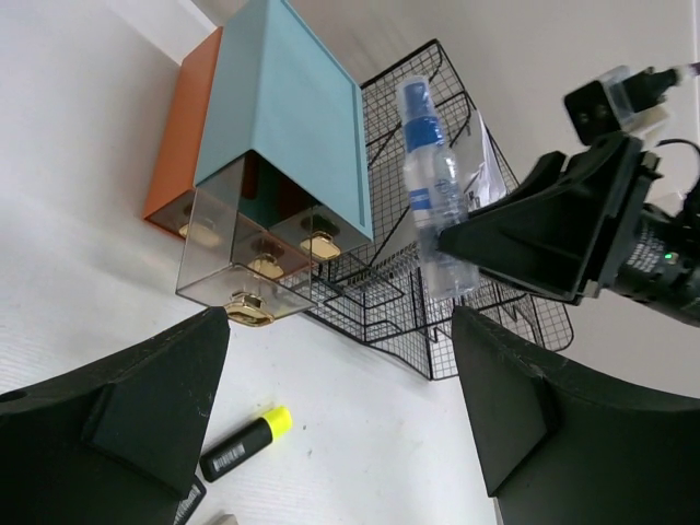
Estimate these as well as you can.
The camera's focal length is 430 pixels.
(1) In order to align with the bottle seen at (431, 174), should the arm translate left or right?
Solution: Right
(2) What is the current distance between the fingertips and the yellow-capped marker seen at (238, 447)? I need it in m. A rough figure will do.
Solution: 0.28 metres
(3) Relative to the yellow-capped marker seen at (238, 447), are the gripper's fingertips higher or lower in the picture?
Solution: Higher
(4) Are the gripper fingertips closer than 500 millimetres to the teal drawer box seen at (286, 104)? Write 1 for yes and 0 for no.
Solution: 1
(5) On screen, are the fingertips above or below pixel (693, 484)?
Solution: Above
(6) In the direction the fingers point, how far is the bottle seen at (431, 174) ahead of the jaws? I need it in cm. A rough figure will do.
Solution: 11 centimetres
